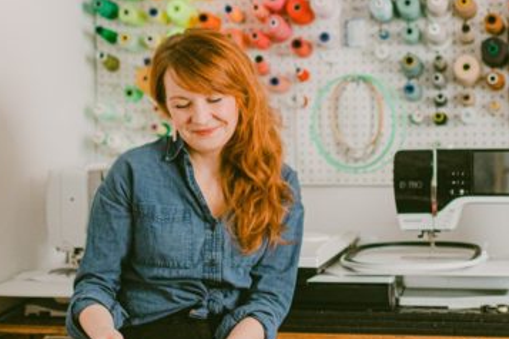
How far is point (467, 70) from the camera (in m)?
2.330
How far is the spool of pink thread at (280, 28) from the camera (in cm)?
239.6
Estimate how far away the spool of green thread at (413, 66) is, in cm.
235.4
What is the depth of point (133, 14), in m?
2.479
